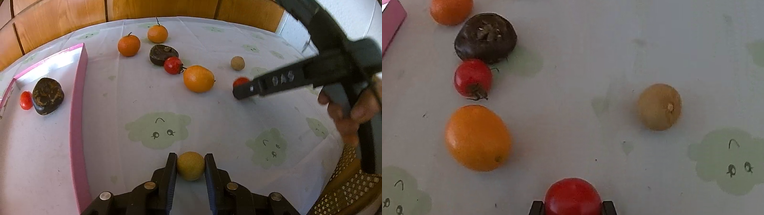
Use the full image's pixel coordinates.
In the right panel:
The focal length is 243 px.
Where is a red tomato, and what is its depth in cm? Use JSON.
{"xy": [573, 203], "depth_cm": 10.5}
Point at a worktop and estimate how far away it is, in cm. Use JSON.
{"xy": [695, 34], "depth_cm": 16.2}
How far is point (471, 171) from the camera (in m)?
0.139
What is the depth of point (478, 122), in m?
0.119
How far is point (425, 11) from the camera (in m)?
0.197
